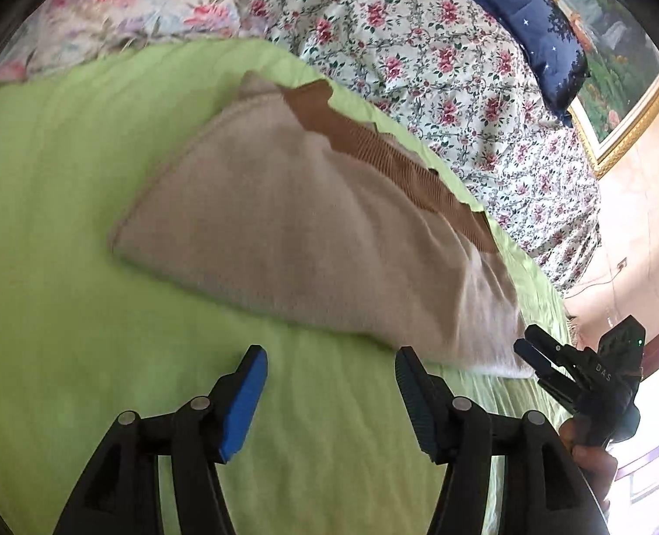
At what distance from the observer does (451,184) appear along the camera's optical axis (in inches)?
19.05

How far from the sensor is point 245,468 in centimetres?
8.7

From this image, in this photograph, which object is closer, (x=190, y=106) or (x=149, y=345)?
(x=149, y=345)

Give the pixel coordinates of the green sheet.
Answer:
(75, 206)

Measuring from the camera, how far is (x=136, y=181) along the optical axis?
129mm

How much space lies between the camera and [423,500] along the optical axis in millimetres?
117

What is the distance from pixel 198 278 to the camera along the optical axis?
12.2cm

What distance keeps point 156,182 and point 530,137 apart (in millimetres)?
681

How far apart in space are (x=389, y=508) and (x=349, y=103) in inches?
19.36

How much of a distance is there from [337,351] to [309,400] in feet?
0.116

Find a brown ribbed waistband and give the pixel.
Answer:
[381, 155]

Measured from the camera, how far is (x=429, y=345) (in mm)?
186

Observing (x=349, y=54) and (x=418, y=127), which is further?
(x=418, y=127)

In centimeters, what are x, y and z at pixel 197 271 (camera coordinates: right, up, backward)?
(-6.6, -0.1, -12.3)

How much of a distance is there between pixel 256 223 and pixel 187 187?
4.8 centimetres

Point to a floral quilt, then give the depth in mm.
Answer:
(445, 77), 376 mm

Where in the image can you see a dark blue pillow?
(542, 35)

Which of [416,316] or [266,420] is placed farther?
[416,316]

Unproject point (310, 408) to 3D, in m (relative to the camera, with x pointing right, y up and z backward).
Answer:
(-0.009, -0.070, -0.121)

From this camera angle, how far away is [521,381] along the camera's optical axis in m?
0.286

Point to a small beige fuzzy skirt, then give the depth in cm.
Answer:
[293, 233], 16.1 cm

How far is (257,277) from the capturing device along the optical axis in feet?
0.459
